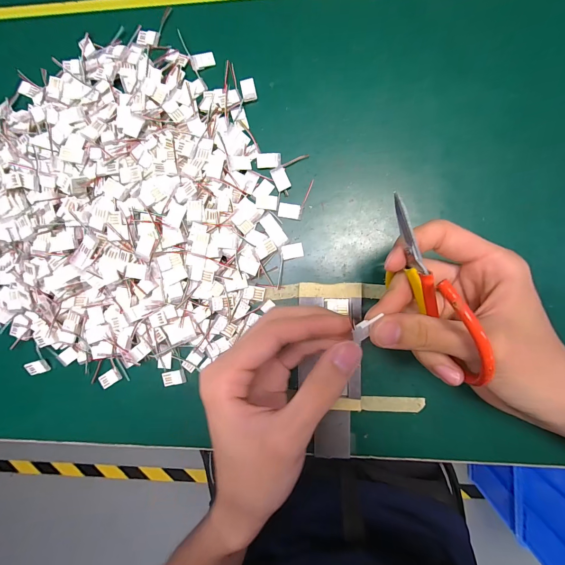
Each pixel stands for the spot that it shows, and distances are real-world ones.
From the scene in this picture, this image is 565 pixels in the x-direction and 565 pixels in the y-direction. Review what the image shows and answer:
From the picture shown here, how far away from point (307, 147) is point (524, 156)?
0.566 ft

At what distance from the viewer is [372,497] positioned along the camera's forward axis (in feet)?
1.191

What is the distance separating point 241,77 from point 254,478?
0.971ft

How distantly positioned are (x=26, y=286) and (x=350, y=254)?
27.1 centimetres

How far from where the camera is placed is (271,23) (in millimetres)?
260

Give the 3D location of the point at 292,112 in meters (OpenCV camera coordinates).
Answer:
(0.008, -0.144, 0.256)

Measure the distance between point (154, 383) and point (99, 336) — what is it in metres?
0.060

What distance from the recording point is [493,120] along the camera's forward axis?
241mm

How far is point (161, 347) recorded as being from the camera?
256mm

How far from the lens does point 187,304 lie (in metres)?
0.248

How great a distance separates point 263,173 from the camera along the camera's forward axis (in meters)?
0.255

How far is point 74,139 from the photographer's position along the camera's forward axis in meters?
0.244

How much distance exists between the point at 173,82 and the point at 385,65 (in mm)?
178

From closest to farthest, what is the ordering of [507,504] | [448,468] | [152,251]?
1. [152,251]
2. [448,468]
3. [507,504]

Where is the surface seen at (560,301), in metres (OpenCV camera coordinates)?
(0.221, 0.015, 0.240)

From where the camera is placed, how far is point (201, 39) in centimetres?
26.2

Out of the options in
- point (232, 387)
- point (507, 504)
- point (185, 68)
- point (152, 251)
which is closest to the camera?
point (232, 387)

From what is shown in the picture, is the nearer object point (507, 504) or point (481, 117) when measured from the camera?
point (481, 117)

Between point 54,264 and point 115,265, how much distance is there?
55 mm

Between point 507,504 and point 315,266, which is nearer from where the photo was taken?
point 315,266

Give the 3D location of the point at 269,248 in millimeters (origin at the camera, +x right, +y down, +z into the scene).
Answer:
(-10, -28, 251)

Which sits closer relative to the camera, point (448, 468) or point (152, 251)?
point (152, 251)

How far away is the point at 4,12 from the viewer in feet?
0.962
